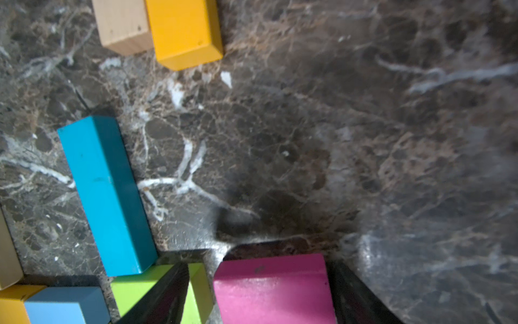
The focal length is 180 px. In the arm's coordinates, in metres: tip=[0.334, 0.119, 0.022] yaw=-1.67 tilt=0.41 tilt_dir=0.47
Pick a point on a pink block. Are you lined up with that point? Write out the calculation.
Pink block: pixel (272, 289)
Where the gripper would land: (257, 270)
Error right in the picture ≈ 0.008 m
Error up in the picture ≈ -0.003 m
Picture right, in the arm's axes = (cos(yaw), sin(yaw)) = (cos(-1.67), sin(-1.67)) = (-0.099, -0.995)
Picture up, in the arm's axes = (-sin(yaw), cos(yaw)) = (0.995, -0.099)
Move = error right * picture right + error up * picture up = 0.008 * (-0.099, -0.995) + (-0.003) * (0.995, -0.099) = (-0.004, -0.008) m
Target = tip + move = (0.334, 0.119) + (-0.004, -0.008) = (0.330, 0.111) m
Distance to move = sqrt((-0.004)^2 + (-0.008)^2) = 0.009 m
Lined up (within 0.02 m)? 0.009 < 0.02, so yes
